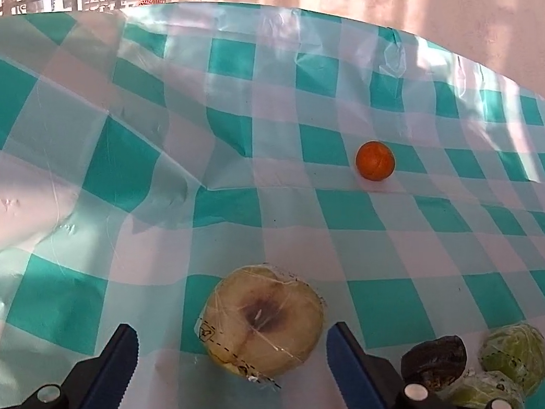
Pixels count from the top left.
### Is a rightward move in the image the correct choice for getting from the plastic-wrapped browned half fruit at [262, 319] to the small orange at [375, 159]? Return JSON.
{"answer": "yes"}

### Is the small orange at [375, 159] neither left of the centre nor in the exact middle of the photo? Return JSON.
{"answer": "yes"}

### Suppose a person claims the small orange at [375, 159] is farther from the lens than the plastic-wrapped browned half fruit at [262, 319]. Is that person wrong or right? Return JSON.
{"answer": "right"}

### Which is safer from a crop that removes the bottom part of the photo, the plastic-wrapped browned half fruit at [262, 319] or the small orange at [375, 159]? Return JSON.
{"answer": "the small orange"}

